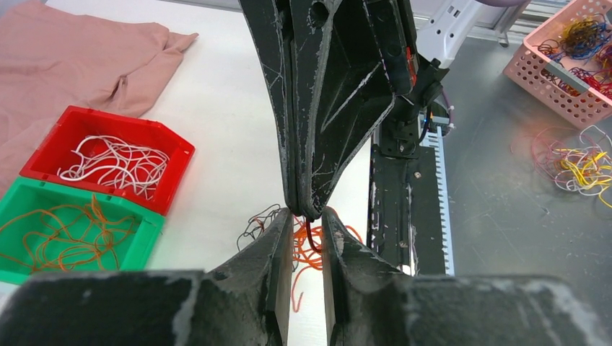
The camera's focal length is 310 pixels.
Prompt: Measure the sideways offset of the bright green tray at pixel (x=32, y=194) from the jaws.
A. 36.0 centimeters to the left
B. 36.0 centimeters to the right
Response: A. 36.0 centimeters to the left

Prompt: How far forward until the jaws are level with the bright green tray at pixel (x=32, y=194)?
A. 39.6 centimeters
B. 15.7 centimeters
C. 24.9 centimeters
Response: B. 15.7 centimeters

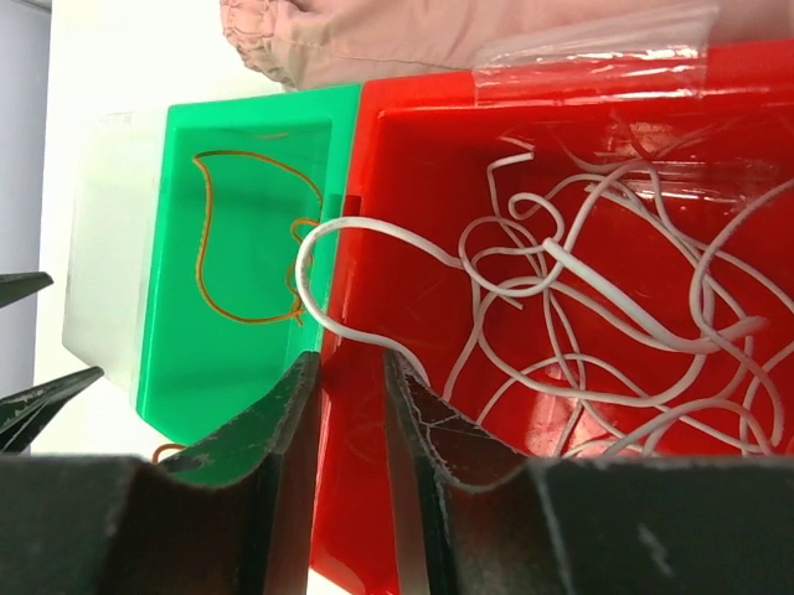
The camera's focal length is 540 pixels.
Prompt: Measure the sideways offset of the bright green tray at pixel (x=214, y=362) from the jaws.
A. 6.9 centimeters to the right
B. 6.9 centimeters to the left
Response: B. 6.9 centimeters to the left

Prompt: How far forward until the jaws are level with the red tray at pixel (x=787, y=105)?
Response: 0.8 centimeters

